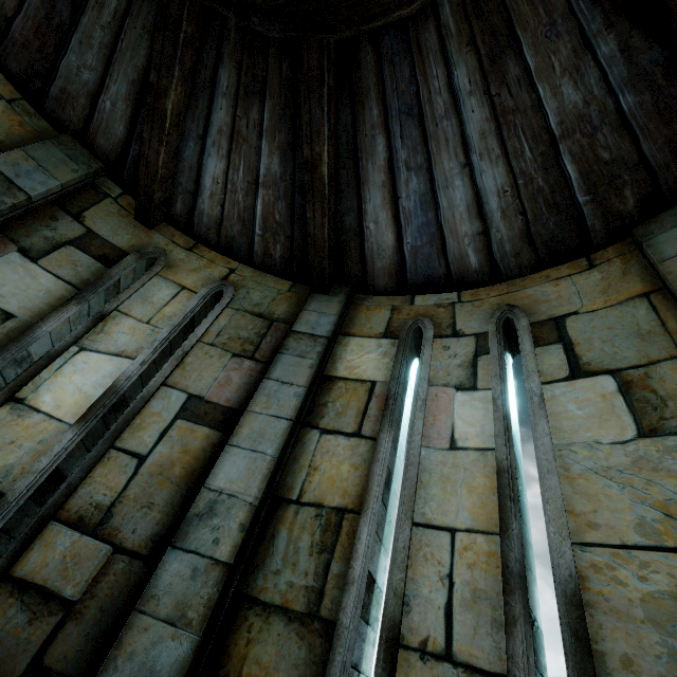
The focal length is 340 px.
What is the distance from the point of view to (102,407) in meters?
2.97

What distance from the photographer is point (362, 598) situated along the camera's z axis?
2.09 meters

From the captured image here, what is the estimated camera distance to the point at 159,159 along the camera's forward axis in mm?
3666

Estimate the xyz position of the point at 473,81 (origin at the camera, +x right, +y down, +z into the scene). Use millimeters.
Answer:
(1096, -2084, 2750)

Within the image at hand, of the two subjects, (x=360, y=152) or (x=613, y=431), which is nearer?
(x=613, y=431)

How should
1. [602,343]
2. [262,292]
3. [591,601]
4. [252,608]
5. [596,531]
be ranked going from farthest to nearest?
[262,292], [602,343], [252,608], [596,531], [591,601]

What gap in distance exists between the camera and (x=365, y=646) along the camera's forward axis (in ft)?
6.95

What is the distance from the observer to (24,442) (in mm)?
2656

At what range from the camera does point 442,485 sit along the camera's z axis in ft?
8.02

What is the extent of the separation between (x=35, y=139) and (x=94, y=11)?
1623 millimetres

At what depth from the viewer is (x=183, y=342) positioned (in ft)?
13.1

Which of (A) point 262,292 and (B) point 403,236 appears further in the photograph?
(A) point 262,292

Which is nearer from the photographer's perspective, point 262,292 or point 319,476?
point 319,476

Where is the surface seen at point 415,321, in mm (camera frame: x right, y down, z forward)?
(875, -199, 3863)

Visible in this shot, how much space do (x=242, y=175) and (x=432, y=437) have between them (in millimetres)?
3405

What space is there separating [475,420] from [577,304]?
147cm

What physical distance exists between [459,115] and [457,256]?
136cm

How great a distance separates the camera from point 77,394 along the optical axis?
9.84 feet

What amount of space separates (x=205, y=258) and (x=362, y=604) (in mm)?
4155

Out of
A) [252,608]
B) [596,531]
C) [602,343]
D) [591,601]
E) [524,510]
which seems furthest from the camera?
[602,343]

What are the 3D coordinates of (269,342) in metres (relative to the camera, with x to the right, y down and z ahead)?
(-0.79, 0.04, 3.86)

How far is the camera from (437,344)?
354 cm

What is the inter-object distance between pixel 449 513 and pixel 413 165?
3.03 metres
